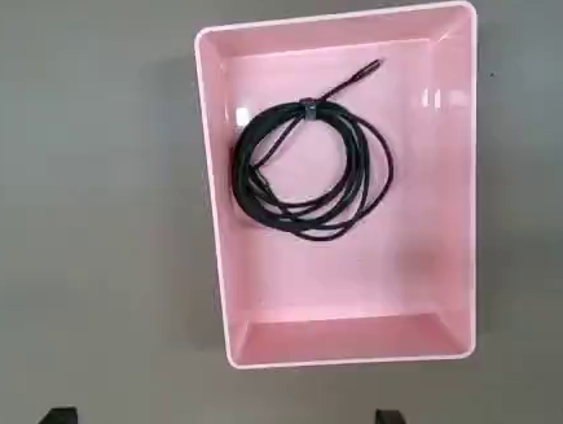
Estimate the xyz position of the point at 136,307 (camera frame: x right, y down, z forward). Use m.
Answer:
(-0.175, 0.115, 0.590)

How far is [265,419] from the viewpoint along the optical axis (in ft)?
1.992

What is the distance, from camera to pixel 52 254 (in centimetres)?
58.2

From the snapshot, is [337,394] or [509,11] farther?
[337,394]

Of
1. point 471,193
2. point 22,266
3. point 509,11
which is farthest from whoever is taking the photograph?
point 22,266

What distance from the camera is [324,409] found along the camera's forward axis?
23.75 inches

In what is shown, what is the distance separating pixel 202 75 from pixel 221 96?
0.249ft

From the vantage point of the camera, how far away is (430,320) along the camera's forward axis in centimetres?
56.8

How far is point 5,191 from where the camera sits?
0.572 m

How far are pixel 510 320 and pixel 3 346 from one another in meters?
0.616

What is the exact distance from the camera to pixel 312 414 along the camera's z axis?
60.5cm

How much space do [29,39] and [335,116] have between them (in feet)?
1.129

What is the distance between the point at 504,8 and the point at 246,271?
1.262 ft

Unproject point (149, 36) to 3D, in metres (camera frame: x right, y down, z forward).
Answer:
(-0.142, -0.186, 0.546)

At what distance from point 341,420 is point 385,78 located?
1.322 feet

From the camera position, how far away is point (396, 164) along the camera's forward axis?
1.845 ft

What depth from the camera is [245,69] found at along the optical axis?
0.550 m

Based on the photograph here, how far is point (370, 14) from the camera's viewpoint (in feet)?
1.477

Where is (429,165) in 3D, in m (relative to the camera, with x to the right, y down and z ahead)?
(0.160, -0.050, 0.560)

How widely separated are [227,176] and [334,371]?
0.267 meters

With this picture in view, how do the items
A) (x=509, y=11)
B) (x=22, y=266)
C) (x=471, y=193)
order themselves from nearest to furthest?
(x=471, y=193), (x=509, y=11), (x=22, y=266)

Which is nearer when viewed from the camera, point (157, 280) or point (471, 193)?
point (471, 193)

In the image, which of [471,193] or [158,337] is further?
[158,337]
